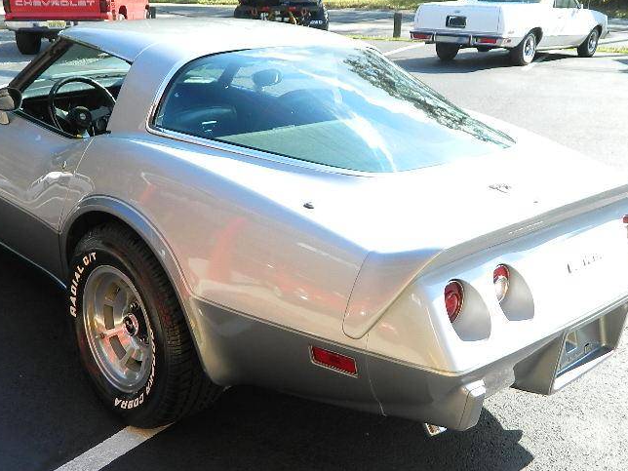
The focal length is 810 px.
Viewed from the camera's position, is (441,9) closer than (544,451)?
No

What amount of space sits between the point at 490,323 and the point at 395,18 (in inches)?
664

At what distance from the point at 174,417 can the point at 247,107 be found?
119 cm

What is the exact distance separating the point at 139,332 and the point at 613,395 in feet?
6.34

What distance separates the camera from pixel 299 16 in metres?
19.0

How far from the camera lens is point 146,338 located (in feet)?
9.48

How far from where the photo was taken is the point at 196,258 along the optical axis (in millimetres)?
2568

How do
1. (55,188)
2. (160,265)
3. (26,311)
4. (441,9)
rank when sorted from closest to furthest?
(160,265), (55,188), (26,311), (441,9)

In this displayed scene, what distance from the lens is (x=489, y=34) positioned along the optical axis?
13732 millimetres

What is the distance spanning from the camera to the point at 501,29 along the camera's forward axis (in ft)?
44.9

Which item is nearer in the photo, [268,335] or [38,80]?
[268,335]

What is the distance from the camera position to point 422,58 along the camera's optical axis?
15434mm

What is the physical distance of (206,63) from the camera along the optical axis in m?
3.21

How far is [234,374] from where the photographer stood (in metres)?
2.62

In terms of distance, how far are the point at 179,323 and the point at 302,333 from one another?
1.71ft

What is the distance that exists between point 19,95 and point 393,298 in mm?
2255

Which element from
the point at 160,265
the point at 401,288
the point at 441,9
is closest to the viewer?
the point at 401,288

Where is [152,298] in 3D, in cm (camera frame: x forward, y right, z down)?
(270, -55, 21)

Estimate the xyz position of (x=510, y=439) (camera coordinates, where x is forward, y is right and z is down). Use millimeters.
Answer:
(3027, 725, 755)

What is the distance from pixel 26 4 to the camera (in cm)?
1289

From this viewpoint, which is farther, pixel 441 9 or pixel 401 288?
pixel 441 9

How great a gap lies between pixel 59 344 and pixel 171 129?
1238 mm

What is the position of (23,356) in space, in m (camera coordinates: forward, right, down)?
(3.48, -1.28, 0.53)
